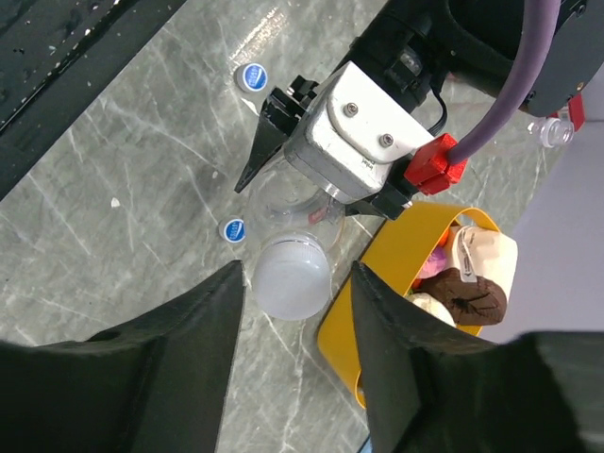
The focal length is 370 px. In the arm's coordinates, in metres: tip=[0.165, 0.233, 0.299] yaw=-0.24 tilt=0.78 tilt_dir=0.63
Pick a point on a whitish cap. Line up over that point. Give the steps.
Whitish cap: pixel (291, 276)
Going straight down, the gripper lands at: (295, 270)
Gap right in the picture ≈ -0.001 m
Gap up in the picture ≈ -0.002 m
Picture right, in the arm's axes = (cos(yaw), sin(yaw)) = (cos(-0.24), sin(-0.24)) = (0.971, -0.238)
Picture up, in the arm's axes = (-sin(yaw), cos(yaw)) = (0.238, 0.971)
Move = gap right · picture right + gap up · picture up = -0.001 · (0.971, -0.238) + (-0.002) · (0.238, 0.971) = (-0.001, -0.002) m
Goal = tip + move = (0.165, 0.233) + (-0.001, -0.002) = (0.164, 0.231) m
Length of the move = √((-0.001)² + (-0.002)²) = 0.002 m
Lined up already (within 0.02 m)? 0.002 < 0.02, so yes
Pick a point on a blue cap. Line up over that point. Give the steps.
Blue cap: pixel (234, 229)
Going straight down, the gripper lands at: (295, 270)
Gap right in the picture ≈ 0.076 m (measured parallel to the ground, though from here the point appears left of the landing spot)
Gap up in the picture ≈ -0.073 m (measured parallel to the ground, though from here the point appears above the landing spot)
Picture right, in the arm's axes = (cos(yaw), sin(yaw)) = (cos(-0.24), sin(-0.24)) = (0.971, -0.238)
Picture up, in the arm's axes = (-sin(yaw), cos(yaw)) = (0.238, 0.971)
Move = gap right · picture right + gap up · picture up = 0.076 · (0.971, -0.238) + (-0.073) · (0.238, 0.971) = (0.056, -0.089) m
Goal = tip + move = (0.165, 0.233) + (0.056, -0.089) = (0.221, 0.144) m
Length of the move = √(0.056² + (-0.089)²) = 0.105 m
Lined up already (within 0.02 m)? 0.105 ≥ 0.02, so no
